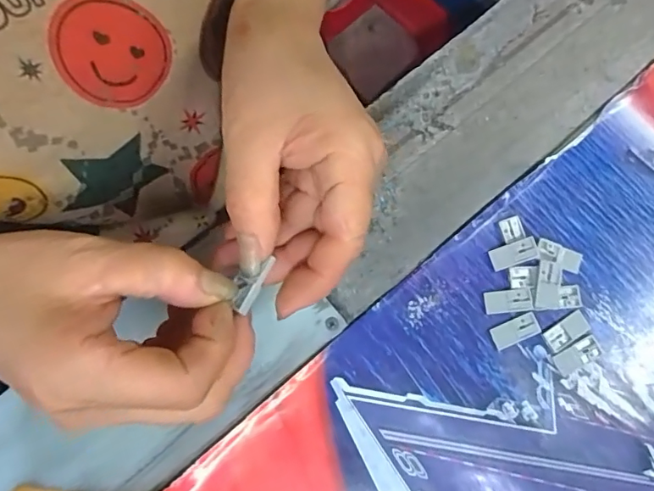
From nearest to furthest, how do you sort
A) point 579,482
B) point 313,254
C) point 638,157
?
point 313,254 → point 579,482 → point 638,157

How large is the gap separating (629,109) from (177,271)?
0.971 ft

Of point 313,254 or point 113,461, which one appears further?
point 113,461

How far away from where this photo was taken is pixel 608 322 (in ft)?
0.917

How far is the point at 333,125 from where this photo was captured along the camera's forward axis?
200 mm

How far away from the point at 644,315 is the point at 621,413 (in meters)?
0.060

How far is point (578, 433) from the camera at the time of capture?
26.9 cm

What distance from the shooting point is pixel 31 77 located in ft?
0.718

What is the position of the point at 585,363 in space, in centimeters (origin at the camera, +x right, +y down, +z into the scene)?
(15.3, 6.9, 27.5)

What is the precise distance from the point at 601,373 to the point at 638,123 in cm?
16.5

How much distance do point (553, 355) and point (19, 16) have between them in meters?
0.305

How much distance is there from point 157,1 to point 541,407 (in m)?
0.285

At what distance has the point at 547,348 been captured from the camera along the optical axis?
27.9cm

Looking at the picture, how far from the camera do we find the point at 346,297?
30.0 cm

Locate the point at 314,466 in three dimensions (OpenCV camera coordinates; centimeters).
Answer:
(-0.5, 12.3, 27.9)

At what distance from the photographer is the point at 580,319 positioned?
0.917 ft

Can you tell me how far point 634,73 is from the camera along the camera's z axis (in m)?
0.315

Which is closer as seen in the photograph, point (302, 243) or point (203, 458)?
point (302, 243)

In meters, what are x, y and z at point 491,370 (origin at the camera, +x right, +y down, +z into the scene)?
(0.098, 0.073, 0.280)

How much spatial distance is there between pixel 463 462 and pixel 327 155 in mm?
191

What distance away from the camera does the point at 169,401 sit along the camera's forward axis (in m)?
0.186

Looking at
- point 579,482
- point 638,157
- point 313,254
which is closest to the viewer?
point 313,254

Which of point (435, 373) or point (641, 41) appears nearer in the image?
point (435, 373)
